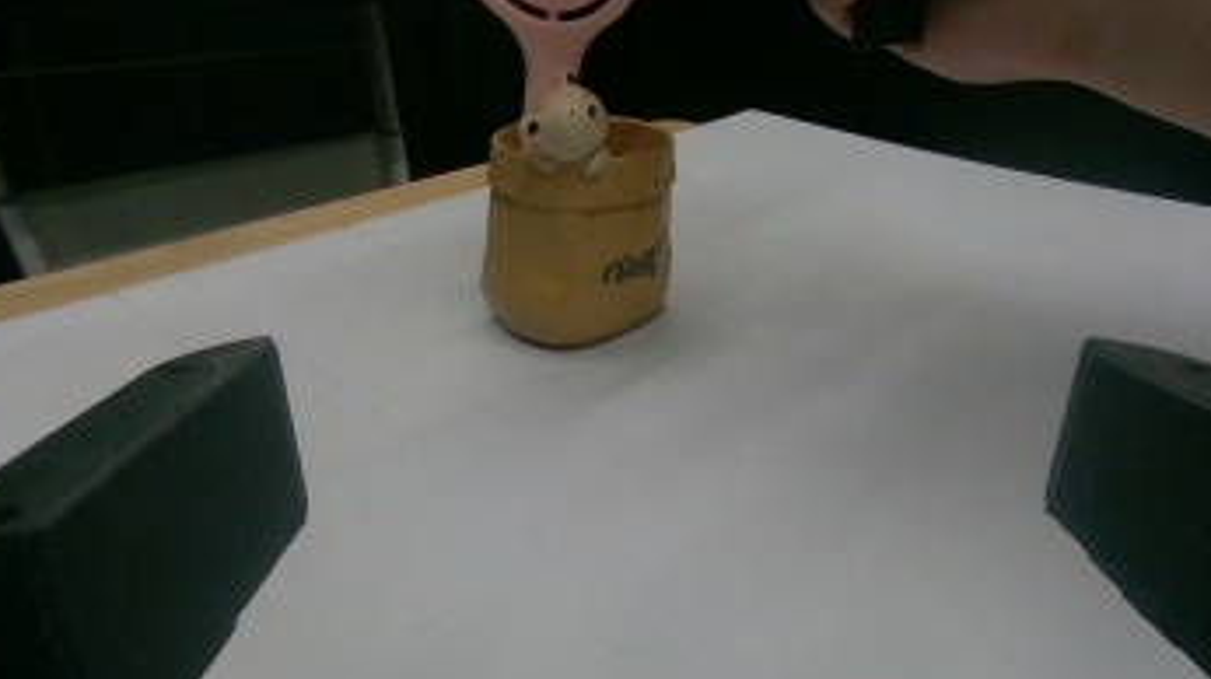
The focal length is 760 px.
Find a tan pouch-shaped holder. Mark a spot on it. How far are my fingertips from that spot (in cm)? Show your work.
Where the fingertips would meet: pixel (672, 381), depth ≈ 10.8 cm
Tan pouch-shaped holder: pixel (579, 260), depth ≈ 29.9 cm
Ahead = object depth − fingertip depth = 29.9 − 10.8 = 19.1 cm
Right of the fingertips ≈ -2.8 cm
Down from the fingertips ≈ -5.6 cm
Total distance = √(ahead² + right² + down²) = √(19.1² + (-2.8)² + (-5.6)²) = 20.1 cm
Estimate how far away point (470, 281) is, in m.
0.38
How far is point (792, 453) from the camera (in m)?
0.27
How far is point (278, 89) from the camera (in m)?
1.60
